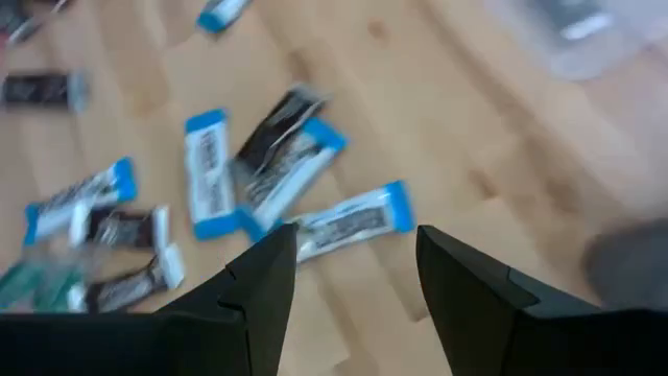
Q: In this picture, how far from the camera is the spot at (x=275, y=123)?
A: Close to 246 mm.
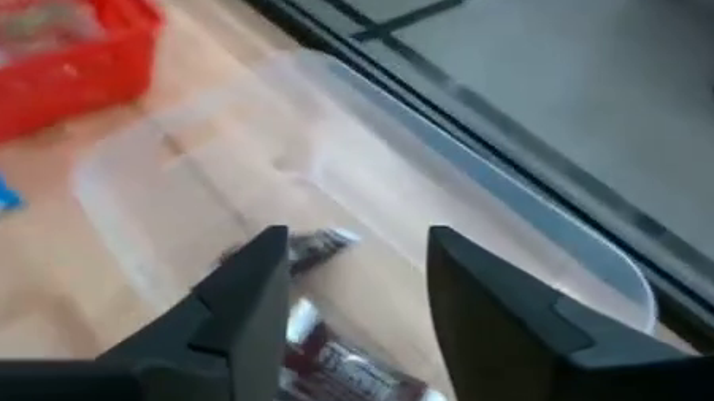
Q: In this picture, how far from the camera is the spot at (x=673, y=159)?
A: Close to 1717 mm.
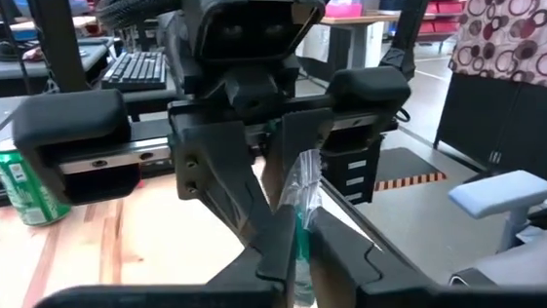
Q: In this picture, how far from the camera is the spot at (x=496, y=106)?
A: Close to 2028 mm.
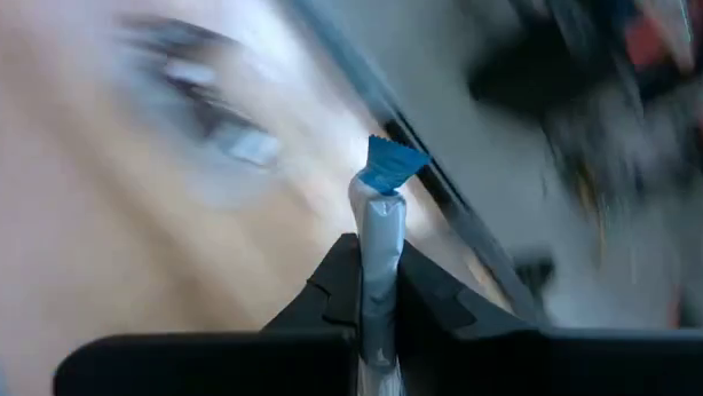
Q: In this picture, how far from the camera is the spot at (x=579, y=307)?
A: Close to 2035 mm.
